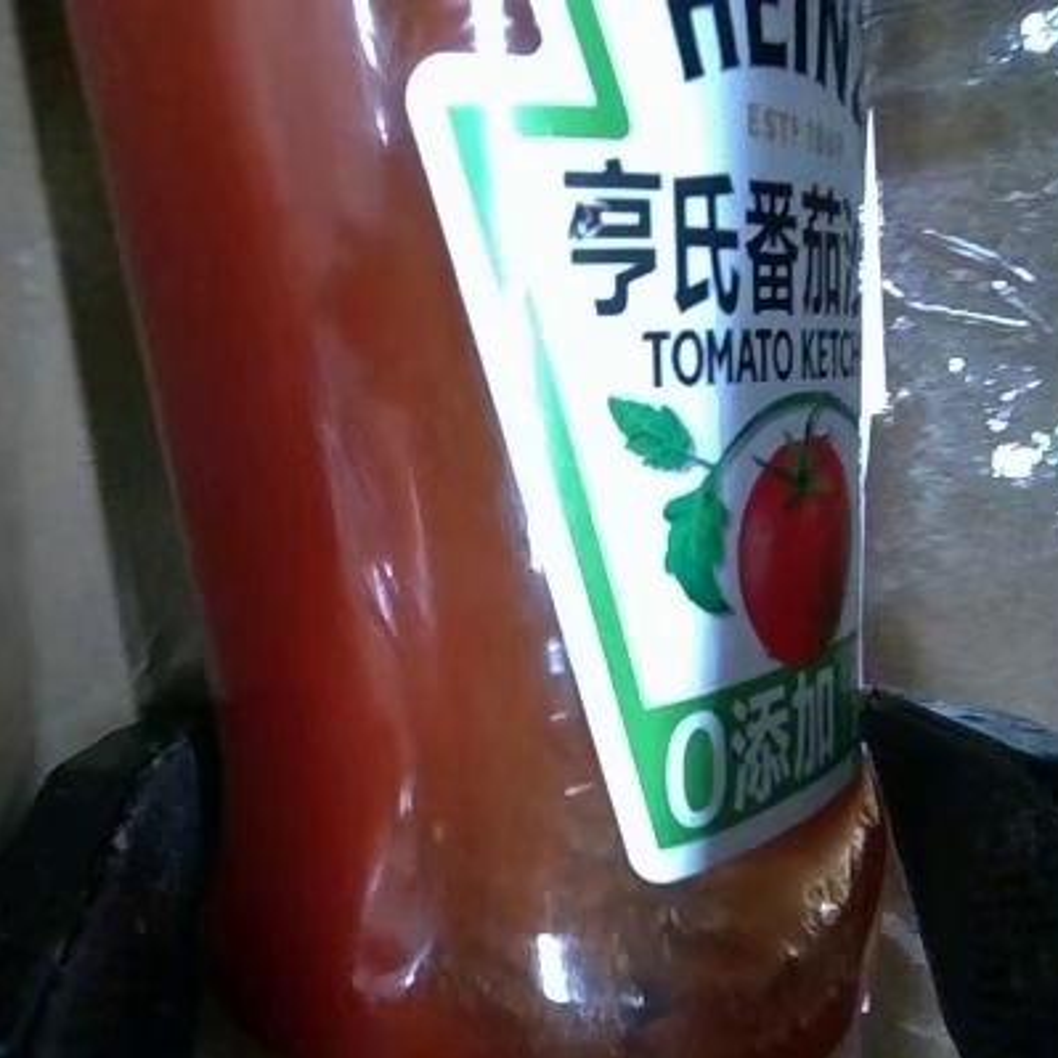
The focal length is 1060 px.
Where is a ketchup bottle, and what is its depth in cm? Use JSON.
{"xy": [513, 534], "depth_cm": 7.1}
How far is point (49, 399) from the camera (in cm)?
8.3
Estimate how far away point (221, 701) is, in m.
0.085
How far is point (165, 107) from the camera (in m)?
0.070
